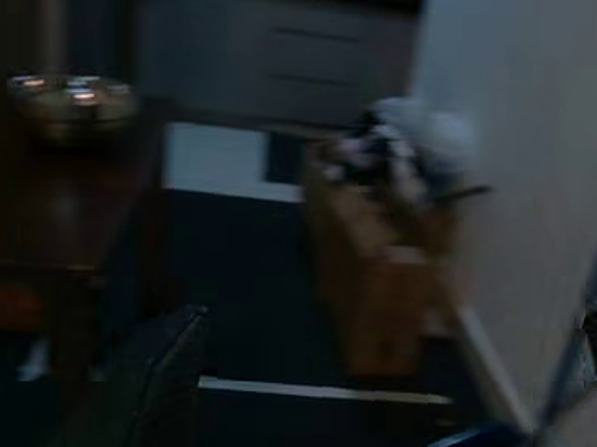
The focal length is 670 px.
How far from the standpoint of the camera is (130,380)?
0.082 meters

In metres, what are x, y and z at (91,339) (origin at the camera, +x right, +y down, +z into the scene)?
(-0.190, 0.107, 0.613)

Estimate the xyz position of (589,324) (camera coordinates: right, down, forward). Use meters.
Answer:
(0.048, 0.017, 0.107)

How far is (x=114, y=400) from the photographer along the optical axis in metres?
0.078

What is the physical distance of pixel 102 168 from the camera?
0.829m

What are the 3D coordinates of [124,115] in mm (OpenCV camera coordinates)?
(-225, -138, 868)

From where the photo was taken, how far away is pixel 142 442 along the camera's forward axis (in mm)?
76

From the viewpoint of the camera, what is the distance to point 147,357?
8.6cm

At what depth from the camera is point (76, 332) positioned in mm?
606

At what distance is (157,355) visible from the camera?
87 millimetres

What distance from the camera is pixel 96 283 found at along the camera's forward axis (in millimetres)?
584

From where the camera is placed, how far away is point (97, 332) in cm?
61.4
